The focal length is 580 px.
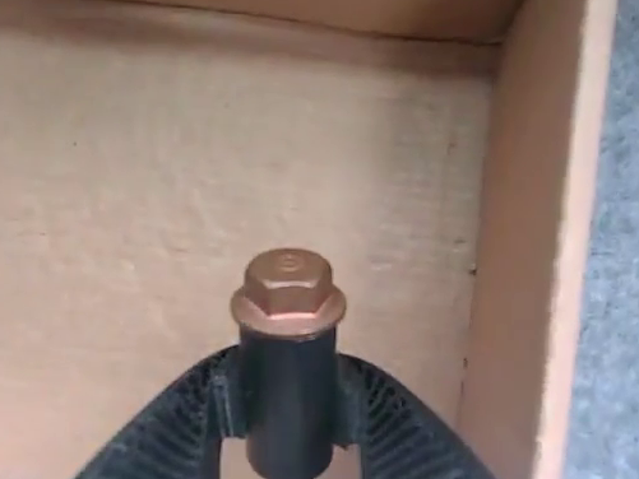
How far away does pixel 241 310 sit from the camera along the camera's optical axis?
0.352 ft

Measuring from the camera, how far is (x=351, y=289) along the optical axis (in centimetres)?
16.9

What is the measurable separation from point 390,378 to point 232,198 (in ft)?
0.281

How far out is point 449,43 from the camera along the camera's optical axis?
6.79 inches

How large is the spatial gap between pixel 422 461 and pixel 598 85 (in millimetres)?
69

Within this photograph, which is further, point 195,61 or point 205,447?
point 195,61

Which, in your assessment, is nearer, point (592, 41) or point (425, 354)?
point (592, 41)

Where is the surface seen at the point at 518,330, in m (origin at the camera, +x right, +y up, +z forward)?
(0.040, -0.018, 0.114)

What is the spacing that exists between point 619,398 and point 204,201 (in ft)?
0.436

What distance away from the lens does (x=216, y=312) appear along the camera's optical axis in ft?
0.567

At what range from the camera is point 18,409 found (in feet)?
0.579

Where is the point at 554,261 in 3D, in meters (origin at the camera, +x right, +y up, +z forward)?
(0.040, -0.004, 0.098)

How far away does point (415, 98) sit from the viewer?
0.569 ft

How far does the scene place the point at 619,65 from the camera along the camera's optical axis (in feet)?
0.551

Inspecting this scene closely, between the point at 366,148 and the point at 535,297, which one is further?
the point at 366,148

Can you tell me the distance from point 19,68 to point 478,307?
6.29 inches

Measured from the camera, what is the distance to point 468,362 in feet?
0.524

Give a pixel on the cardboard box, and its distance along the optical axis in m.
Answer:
[542, 245], 0.106 m
